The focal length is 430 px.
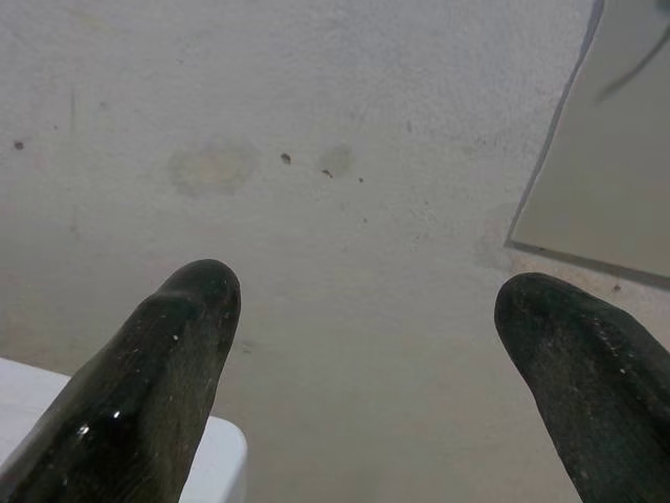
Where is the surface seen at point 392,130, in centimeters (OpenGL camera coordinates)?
(3.8, 8.7, -31.7)

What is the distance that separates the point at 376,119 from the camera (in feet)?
1.036

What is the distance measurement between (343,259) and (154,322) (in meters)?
0.293

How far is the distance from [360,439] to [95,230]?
32.9 centimetres

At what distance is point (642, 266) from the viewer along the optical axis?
0.321 m

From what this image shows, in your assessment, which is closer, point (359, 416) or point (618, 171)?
point (618, 171)

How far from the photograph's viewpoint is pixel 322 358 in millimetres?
400

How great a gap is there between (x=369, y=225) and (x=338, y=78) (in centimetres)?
11.5

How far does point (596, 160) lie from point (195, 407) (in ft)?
1.047

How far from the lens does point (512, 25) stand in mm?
281

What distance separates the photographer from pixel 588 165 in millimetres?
302

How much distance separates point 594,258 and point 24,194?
0.496 metres

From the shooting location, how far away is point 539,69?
28.8 cm

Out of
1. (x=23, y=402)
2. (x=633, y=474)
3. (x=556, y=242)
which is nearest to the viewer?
(x=633, y=474)

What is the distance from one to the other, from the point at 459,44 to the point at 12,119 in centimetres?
37.4

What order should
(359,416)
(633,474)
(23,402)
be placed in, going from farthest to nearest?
1. (359,416)
2. (23,402)
3. (633,474)

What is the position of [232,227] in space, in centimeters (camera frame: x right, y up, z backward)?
(-9.3, 1.6, -36.5)

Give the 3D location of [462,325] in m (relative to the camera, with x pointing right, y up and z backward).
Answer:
(0.105, -0.069, -0.366)

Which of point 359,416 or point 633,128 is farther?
point 359,416

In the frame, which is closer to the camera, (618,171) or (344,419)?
(618,171)

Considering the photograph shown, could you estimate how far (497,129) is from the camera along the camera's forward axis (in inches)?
12.03

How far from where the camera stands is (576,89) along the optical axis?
28.7 centimetres

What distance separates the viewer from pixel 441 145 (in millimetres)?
315
